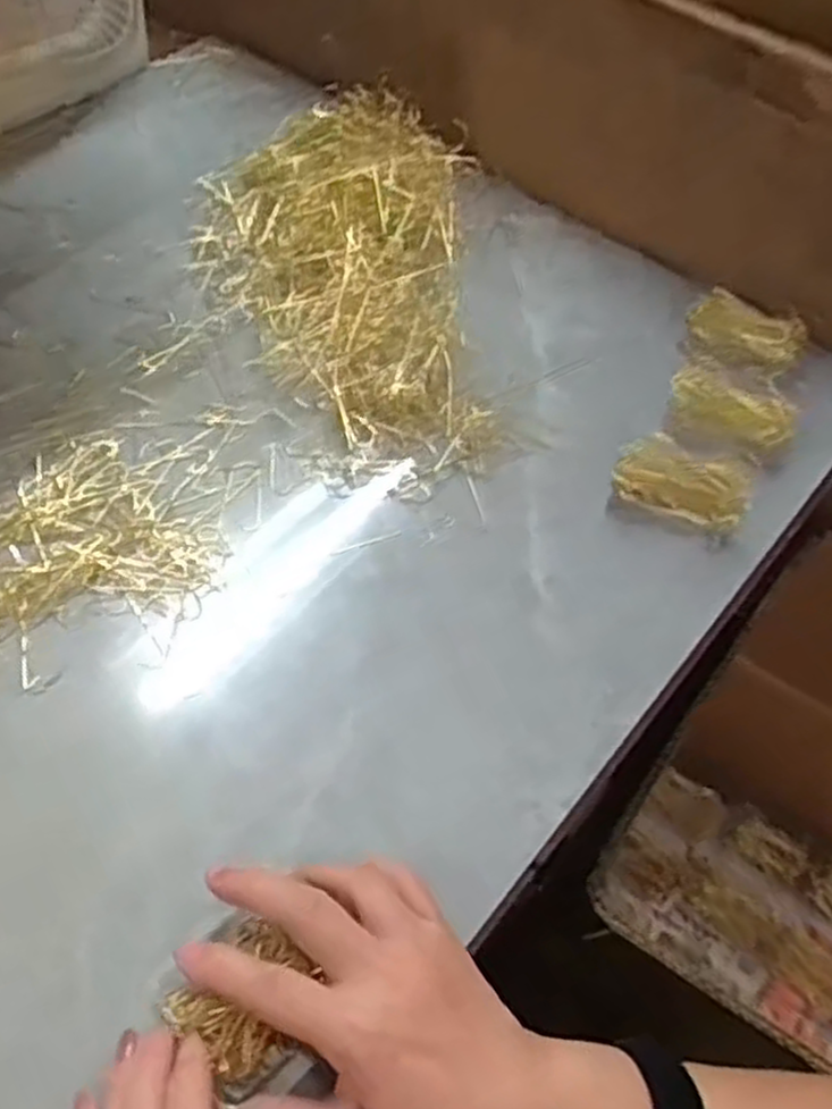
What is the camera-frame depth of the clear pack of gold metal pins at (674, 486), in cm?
51.5
